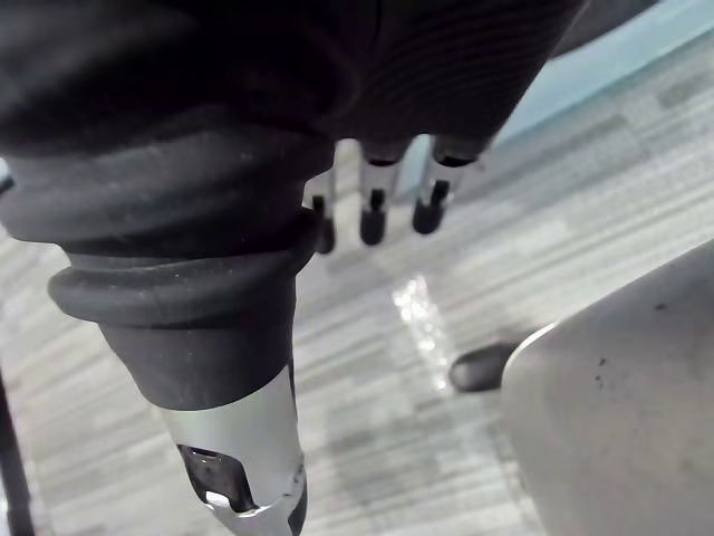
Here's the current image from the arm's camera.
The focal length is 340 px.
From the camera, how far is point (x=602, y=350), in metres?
0.140 m
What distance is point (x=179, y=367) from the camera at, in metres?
0.060 m
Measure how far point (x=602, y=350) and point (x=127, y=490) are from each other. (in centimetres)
97.8 cm
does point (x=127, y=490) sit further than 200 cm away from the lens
nope
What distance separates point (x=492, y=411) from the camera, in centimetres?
55.5 cm
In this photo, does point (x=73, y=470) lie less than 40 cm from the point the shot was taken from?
nope
